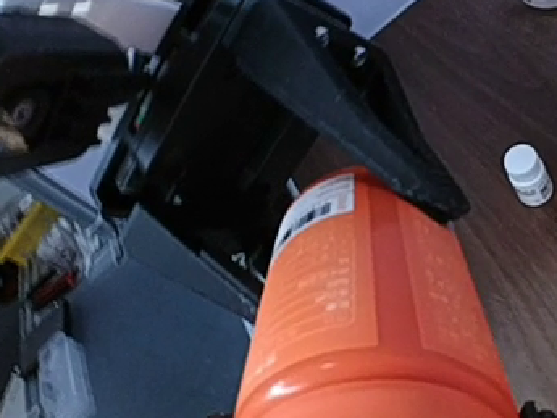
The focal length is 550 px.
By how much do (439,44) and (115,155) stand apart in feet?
1.75

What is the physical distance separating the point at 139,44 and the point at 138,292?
2.031ft

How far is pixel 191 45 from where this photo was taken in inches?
6.11

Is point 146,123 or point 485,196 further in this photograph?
point 485,196

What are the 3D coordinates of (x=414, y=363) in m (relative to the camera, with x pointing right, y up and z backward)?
(0.019, -0.023, -0.077)

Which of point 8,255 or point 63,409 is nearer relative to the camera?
point 63,409

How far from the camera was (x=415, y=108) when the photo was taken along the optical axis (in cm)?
59.5

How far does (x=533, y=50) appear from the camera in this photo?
52.6 cm

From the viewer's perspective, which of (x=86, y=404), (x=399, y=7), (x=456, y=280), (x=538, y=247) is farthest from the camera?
(x=399, y=7)

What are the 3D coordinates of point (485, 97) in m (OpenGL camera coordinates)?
(0.217, 0.117, -0.541)

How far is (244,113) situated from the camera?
17.5 centimetres

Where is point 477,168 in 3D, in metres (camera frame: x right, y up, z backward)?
(0.193, 0.038, -0.508)

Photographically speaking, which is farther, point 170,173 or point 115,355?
point 115,355

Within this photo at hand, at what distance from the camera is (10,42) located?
100mm

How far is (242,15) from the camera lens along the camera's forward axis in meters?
0.14

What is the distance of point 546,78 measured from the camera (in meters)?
0.50

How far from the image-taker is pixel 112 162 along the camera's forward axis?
0.18 m

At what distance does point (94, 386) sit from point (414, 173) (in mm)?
702

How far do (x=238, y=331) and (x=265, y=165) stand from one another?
17.21 inches

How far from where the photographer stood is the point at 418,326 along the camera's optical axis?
8.5 cm

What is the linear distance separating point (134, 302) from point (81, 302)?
0.14 meters

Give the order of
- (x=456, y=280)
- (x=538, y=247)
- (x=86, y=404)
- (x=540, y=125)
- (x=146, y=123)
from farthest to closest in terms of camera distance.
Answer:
(x=86, y=404), (x=540, y=125), (x=538, y=247), (x=146, y=123), (x=456, y=280)

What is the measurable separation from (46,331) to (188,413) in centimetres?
36.2
